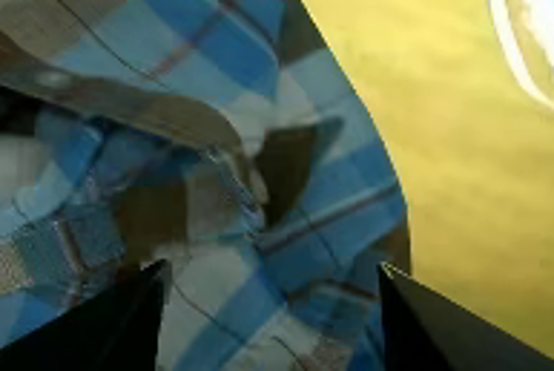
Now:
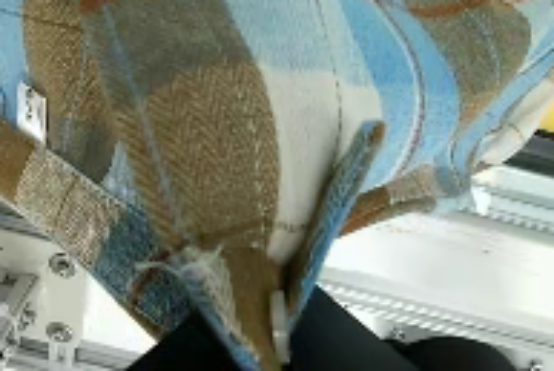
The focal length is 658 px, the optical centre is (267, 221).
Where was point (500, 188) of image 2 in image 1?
out of view
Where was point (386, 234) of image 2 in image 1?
out of view
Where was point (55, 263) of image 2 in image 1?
out of view
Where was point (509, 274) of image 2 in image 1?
out of view
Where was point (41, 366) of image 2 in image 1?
out of view
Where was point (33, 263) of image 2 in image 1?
out of view
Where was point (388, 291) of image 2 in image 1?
out of view
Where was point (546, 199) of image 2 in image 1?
out of view
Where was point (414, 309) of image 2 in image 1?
out of view
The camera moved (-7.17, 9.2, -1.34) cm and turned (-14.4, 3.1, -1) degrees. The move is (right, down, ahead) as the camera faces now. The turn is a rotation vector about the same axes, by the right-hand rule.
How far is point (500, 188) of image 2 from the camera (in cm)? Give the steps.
Same point in image 1: out of view, so can't triangulate
Depth by eye ≈ 41.8 cm
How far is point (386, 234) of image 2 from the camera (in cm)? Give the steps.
Same point in image 1: out of view, so can't triangulate
Depth by eye ≈ 44.6 cm
